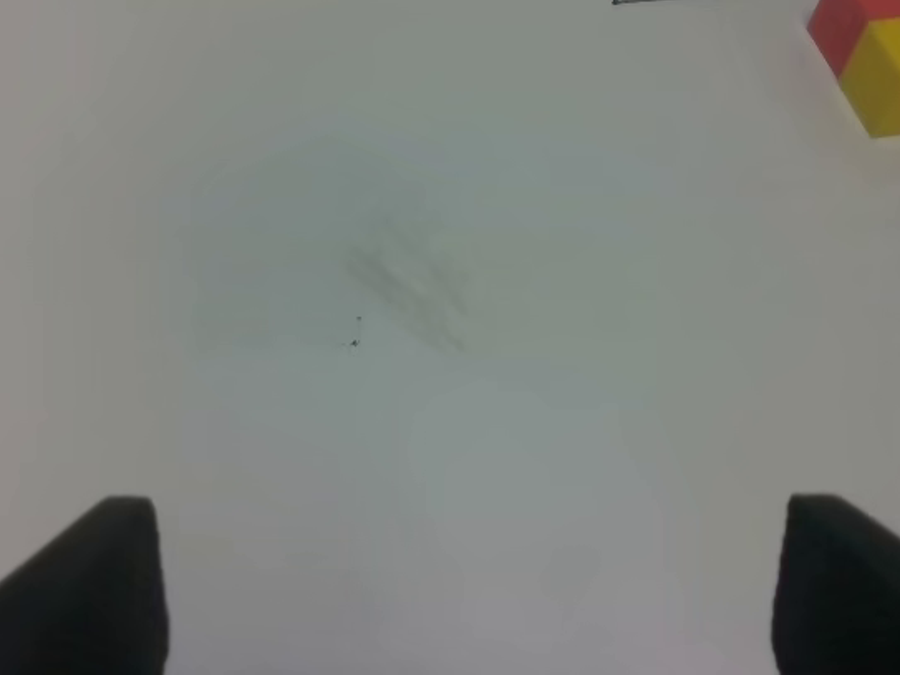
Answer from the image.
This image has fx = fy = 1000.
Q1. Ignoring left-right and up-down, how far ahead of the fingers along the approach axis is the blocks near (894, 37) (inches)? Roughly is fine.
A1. Something like 15 inches.

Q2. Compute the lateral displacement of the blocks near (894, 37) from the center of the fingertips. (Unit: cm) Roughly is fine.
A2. Probably 20 centimetres right.

